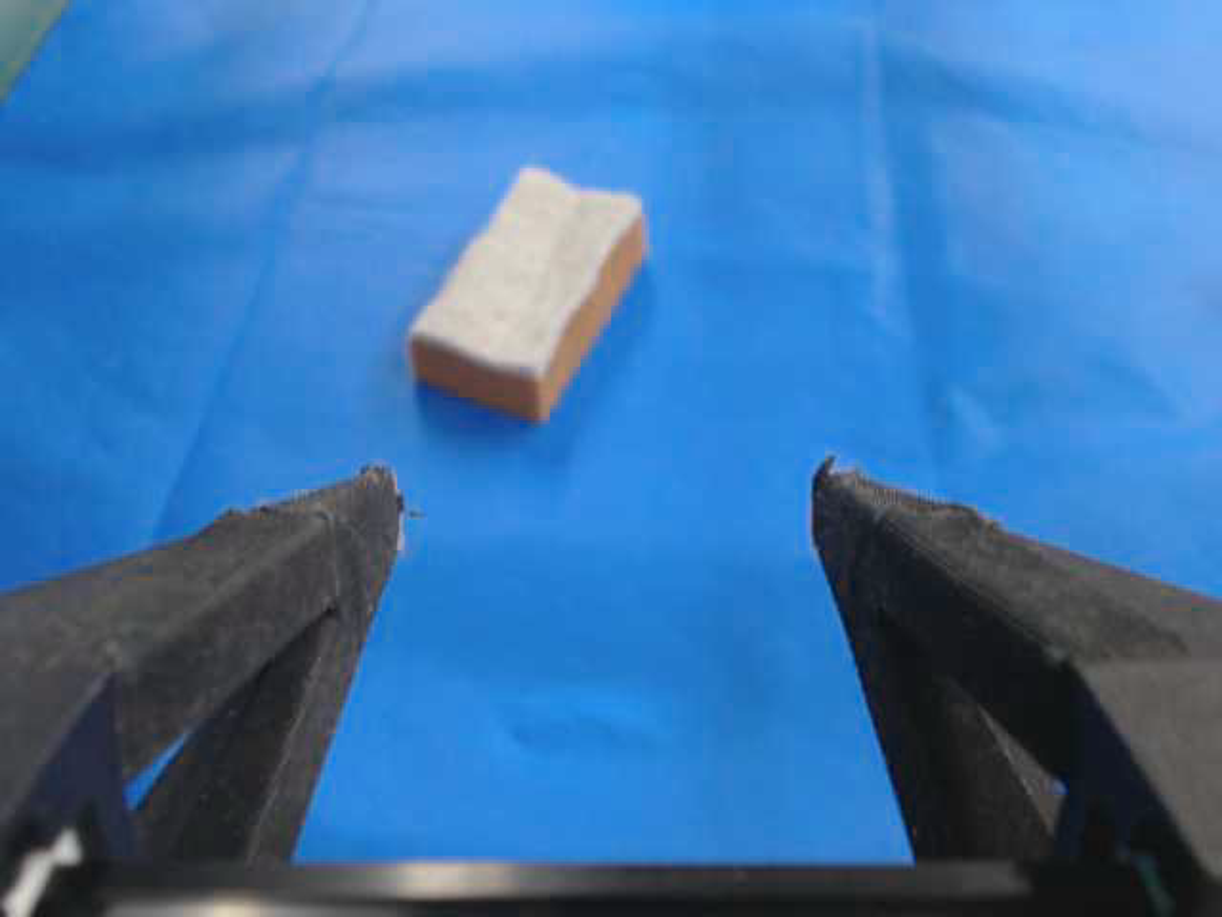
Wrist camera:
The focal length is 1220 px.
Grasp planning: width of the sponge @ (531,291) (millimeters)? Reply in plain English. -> It measures about 61 mm.
